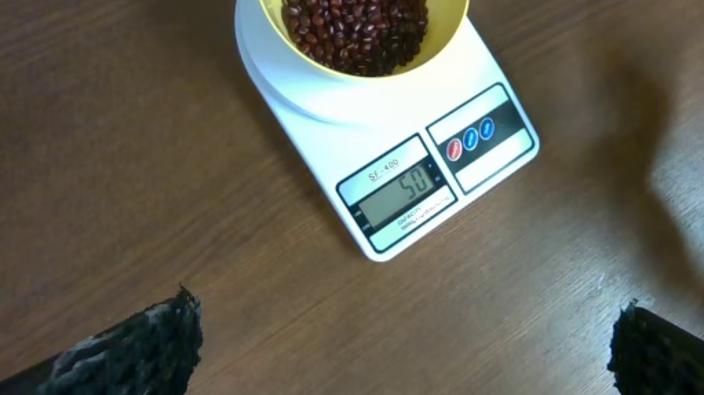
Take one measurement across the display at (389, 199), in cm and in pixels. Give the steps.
Real span: about 5.2 cm
Opposite edges: (365, 216), (428, 174)
Apparent span = sqrt((428 - 365)^2 + (216 - 174)^2) = 76 px
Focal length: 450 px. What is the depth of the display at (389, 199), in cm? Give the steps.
Distance from the camera = focal length * real span / apparent span = 450 * 5.2 / 76 = 30.8 cm
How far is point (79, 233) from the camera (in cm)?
27.7
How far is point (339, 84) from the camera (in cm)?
27.3
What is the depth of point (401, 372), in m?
0.310
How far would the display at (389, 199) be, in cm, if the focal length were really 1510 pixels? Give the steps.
Distance from the camera = focal length * real span / apparent span = 1510 * 5.2 / 76 = 103.3 cm
